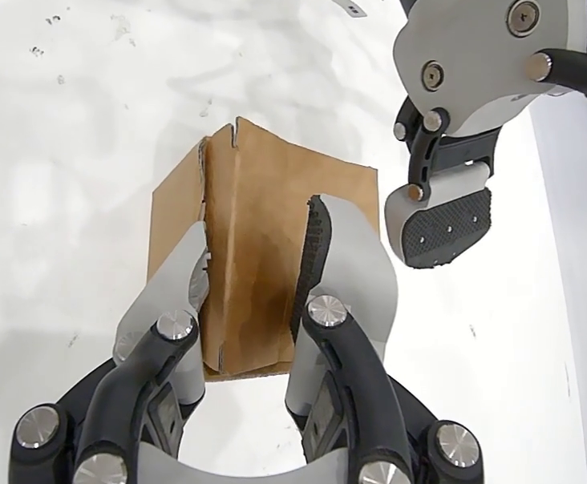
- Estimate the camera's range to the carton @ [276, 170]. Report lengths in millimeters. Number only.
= 141
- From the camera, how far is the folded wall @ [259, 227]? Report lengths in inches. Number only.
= 5.2
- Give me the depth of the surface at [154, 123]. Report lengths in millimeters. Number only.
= 207
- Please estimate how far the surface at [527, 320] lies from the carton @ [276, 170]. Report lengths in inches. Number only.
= 12.5
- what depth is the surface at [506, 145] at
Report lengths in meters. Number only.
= 0.375
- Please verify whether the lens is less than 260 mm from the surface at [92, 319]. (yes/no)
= Yes.
